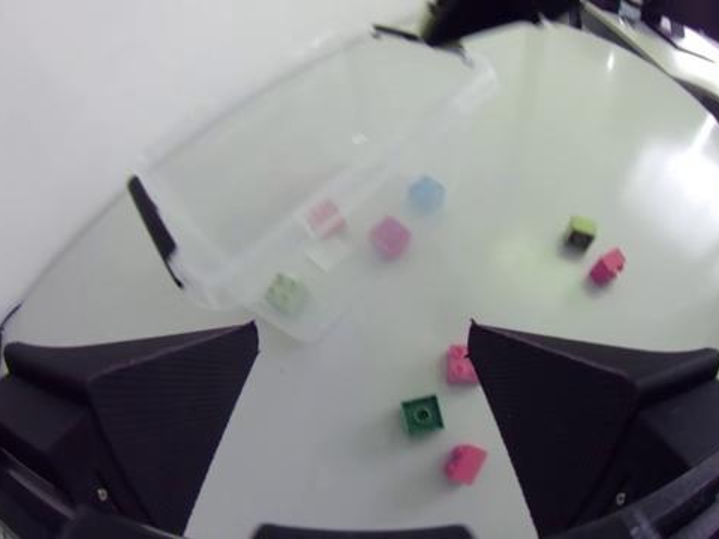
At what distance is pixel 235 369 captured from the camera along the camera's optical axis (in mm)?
92

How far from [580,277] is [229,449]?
0.402 meters

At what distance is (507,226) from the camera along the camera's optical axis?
0.360 m

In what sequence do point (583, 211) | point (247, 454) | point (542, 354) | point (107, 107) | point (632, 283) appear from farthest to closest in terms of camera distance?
1. point (107, 107)
2. point (583, 211)
3. point (632, 283)
4. point (247, 454)
5. point (542, 354)

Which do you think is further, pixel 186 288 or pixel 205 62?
pixel 205 62

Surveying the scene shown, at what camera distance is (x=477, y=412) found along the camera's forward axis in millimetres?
272

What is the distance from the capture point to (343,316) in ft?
1.101

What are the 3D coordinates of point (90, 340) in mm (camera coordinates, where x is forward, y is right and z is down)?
(358, -374, 108)

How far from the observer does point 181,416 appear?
0.210ft

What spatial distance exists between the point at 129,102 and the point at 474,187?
54.5cm

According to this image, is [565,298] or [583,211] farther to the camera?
[583,211]

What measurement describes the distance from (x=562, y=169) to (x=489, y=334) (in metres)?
0.409

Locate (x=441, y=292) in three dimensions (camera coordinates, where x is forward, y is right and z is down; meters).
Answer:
(0.334, 0.082, 0.024)

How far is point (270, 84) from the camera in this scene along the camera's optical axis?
0.582 meters

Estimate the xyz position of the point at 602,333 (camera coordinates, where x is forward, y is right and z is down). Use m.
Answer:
(0.282, 0.250, 0.071)

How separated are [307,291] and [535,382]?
0.299 m

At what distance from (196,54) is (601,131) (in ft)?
2.268

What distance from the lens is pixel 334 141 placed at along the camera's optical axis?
0.462m

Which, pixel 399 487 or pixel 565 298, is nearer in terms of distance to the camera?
pixel 399 487

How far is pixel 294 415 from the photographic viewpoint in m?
0.293

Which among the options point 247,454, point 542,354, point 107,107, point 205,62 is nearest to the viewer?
point 542,354

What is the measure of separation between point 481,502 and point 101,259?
23.29 inches

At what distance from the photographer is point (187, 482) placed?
63 mm
